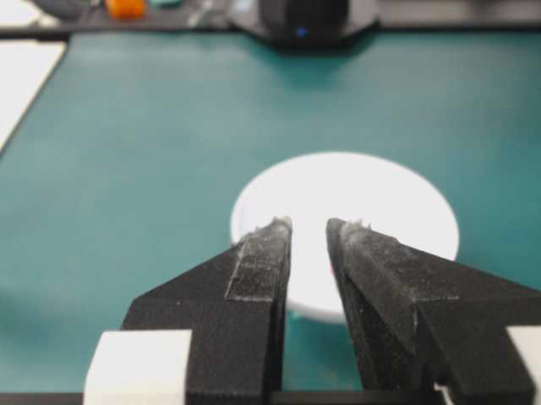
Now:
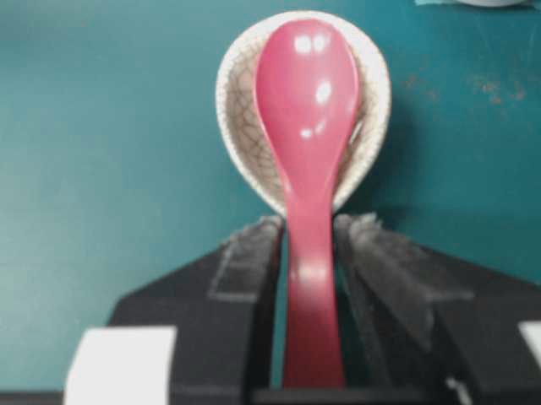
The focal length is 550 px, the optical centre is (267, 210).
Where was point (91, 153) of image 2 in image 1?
out of view
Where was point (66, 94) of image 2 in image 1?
[59, 376]
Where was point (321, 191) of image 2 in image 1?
out of view
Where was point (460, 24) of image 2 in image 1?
[315, 324]
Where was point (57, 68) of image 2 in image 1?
[55, 357]
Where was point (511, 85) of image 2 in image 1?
[343, 368]
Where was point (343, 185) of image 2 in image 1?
out of view
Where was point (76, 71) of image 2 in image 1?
[67, 359]
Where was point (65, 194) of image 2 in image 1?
out of view
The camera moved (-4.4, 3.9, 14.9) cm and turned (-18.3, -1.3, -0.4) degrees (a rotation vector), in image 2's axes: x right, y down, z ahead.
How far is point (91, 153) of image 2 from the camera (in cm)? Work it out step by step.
In image 1: out of view, so can't triangulate
Estimated depth ≈ 21.9 cm
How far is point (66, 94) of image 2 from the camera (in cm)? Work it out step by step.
In image 1: (59, 376)
Lens distortion: small
Corrected for the turn = (59, 376) rotated by (18.3, 1.3, 0.4) degrees = (81, 194)
Parallax in y = 194 - 94 = 100 px
Pixels from centre = 194 - 210 = -16 px
Depth = (focal length × move down - pixels from centre × move ahead) / parallax = (550 × 3.9 - (-16) × 14.9) / 100 = (2145 - (-238.4)) / 100 = 2383.4 / 100 = 23.8 cm
